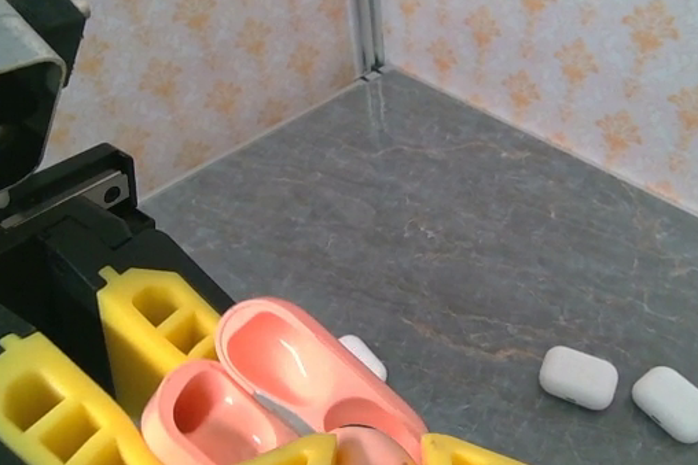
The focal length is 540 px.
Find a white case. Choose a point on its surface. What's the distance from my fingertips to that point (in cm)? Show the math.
Where the fingertips would meet: pixel (382, 459), depth ≈ 9.3 cm
White case: pixel (675, 405), depth ≈ 41.3 cm
Ahead = object depth − fingertip depth = 41.3 − 9.3 = 32.0 cm
Right of the fingertips ≈ 22.8 cm
Down from the fingertips ≈ 8.0 cm
Distance = √(ahead² + right² + down²) = √(32.0² + 22.8² + 8.0²) = 40.1 cm
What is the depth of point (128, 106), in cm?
68.0
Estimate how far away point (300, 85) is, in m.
0.841
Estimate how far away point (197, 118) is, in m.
0.754
